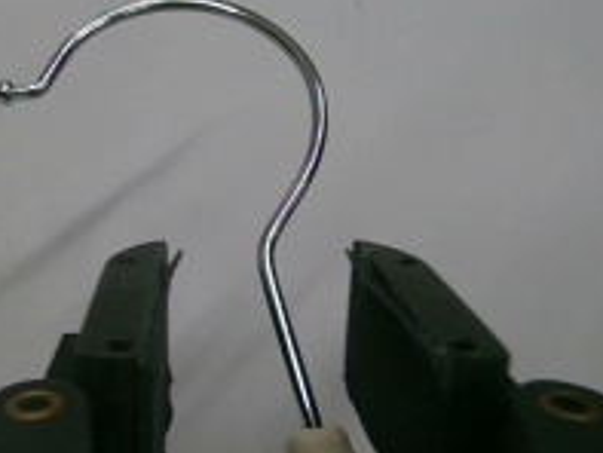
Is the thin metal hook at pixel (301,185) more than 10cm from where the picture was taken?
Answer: yep
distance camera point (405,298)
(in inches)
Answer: 3.4in
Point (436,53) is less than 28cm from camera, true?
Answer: yep
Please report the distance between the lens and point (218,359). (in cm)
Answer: 13.9cm
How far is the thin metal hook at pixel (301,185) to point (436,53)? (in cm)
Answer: 7.0cm
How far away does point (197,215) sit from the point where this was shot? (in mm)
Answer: 155mm
